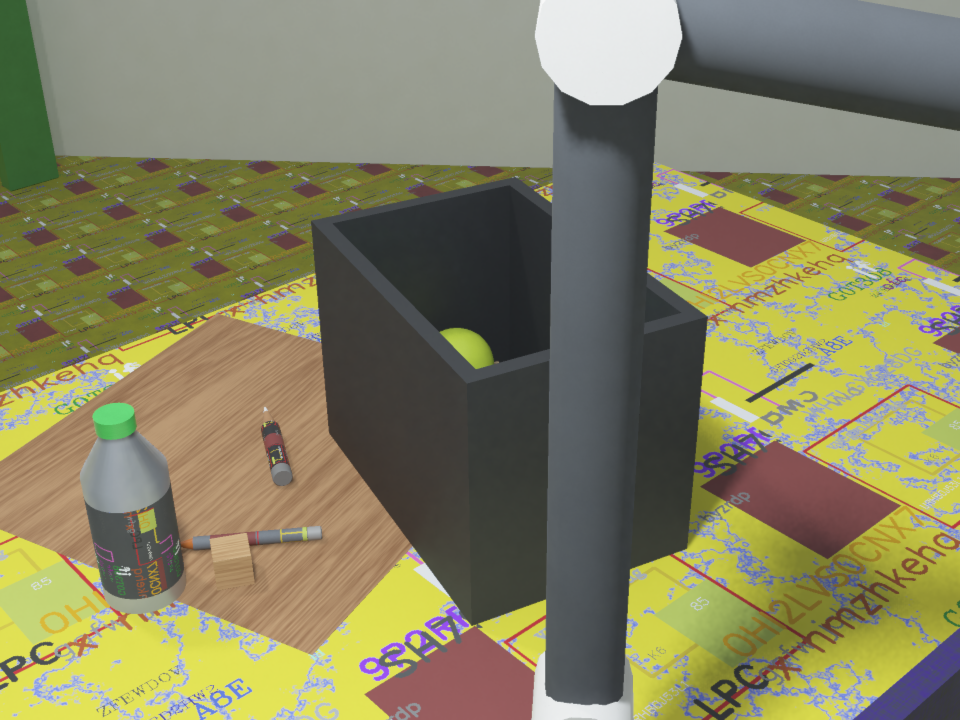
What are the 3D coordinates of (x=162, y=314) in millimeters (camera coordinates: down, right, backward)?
(-115, -802, -3304)

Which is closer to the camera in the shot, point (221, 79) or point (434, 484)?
point (434, 484)

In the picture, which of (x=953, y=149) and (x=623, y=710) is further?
(x=953, y=149)

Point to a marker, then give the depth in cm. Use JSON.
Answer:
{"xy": [275, 450], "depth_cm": 118.2}

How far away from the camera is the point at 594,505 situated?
2.195 ft

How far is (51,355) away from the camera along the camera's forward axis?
3135 mm

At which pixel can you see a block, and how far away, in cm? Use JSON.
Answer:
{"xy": [232, 561], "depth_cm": 103.5}

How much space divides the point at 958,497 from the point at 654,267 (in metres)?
0.496

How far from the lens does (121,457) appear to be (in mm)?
965

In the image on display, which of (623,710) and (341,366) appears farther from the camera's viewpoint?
(341,366)

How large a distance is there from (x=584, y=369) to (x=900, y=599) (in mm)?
521

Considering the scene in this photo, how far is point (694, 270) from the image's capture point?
151.8 cm

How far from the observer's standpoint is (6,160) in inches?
154.73

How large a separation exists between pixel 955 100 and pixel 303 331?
94.7cm

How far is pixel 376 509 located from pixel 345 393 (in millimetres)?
107

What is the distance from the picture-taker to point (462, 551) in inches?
38.76

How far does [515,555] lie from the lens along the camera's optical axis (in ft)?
3.260

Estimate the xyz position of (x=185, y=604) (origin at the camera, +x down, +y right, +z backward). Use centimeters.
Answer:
(19.3, -23.2, -103.3)

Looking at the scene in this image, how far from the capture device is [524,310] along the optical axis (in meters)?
1.222
